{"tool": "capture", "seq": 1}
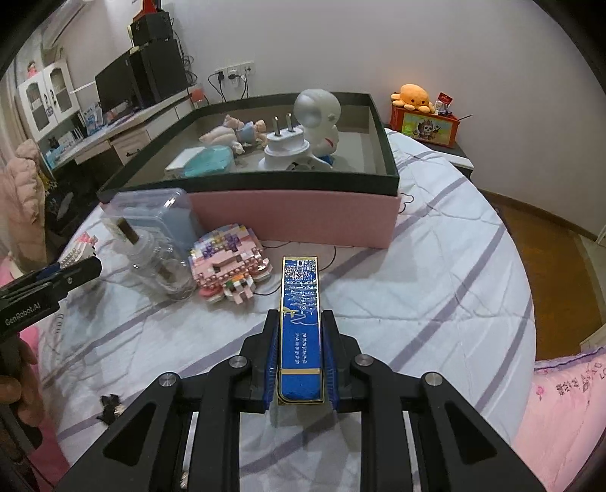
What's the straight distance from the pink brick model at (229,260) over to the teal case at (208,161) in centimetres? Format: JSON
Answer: {"estimate_cm": 12.1}
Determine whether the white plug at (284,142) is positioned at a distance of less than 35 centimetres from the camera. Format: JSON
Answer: {"estimate": true}
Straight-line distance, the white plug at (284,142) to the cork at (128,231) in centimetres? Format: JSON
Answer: {"estimate_cm": 12.5}
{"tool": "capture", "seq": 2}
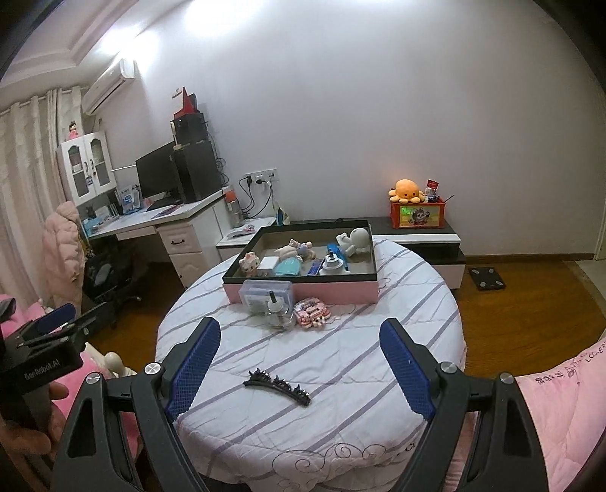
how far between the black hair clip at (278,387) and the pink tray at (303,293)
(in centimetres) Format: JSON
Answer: {"estimate_cm": 16.8}
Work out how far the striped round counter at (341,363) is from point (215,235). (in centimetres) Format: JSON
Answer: {"estimate_cm": 131.1}
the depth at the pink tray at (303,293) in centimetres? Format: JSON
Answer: {"estimate_cm": 39.0}
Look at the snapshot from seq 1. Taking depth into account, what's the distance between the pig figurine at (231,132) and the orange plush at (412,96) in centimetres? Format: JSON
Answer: {"estimate_cm": 96.0}
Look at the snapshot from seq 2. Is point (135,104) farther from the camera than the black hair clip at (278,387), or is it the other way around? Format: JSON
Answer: {"estimate": "point (135,104)"}
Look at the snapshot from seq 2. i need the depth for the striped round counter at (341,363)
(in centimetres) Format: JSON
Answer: {"estimate_cm": 28.3}
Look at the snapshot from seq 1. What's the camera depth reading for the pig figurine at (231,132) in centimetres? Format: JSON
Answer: {"estimate_cm": 23.7}
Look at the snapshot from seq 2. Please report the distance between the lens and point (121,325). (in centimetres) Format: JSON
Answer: {"estimate_cm": 150.3}
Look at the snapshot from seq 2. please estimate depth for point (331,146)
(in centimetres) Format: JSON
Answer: {"estimate_cm": 131.6}
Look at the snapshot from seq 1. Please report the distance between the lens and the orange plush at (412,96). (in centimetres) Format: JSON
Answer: {"estimate_cm": 74.8}
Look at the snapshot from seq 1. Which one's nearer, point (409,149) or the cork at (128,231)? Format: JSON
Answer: {"estimate": "cork at (128,231)"}
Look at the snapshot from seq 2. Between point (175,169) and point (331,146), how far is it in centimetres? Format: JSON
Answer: {"estimate_cm": 98.4}
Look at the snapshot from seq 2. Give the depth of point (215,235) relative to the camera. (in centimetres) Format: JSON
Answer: {"estimate_cm": 142.1}
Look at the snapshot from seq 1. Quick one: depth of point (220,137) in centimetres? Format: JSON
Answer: {"estimate_cm": 23.1}
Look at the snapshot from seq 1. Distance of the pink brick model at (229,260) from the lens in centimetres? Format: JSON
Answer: {"estimate_cm": 14.1}
